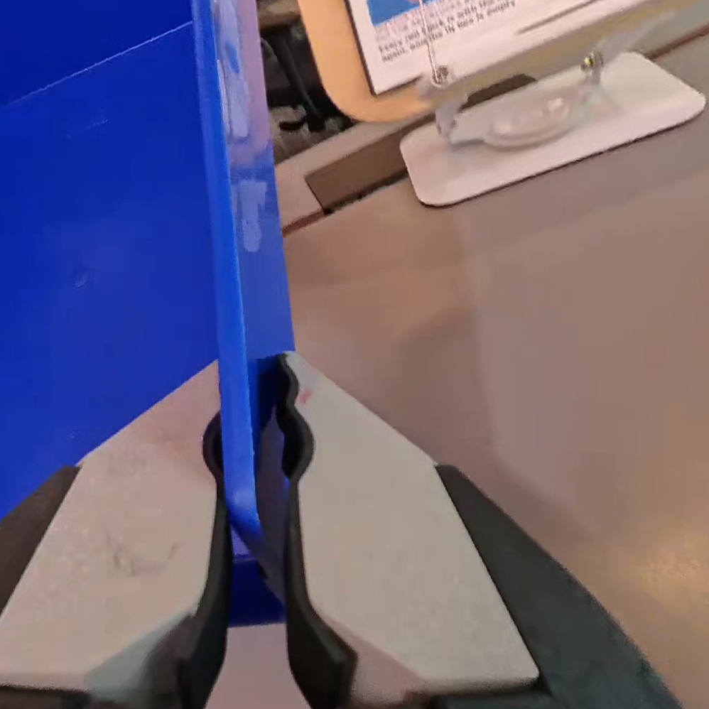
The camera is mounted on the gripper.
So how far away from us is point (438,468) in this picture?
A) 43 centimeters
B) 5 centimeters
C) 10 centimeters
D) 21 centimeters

C

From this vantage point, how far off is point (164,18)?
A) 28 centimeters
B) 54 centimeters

A

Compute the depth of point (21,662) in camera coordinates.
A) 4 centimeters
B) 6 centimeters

B

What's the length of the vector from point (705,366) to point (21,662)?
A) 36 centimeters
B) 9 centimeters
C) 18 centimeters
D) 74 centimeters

A

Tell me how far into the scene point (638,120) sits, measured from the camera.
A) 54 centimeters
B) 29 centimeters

A

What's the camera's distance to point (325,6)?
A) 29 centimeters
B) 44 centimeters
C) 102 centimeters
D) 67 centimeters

B

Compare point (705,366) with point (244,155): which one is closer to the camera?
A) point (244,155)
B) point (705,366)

A

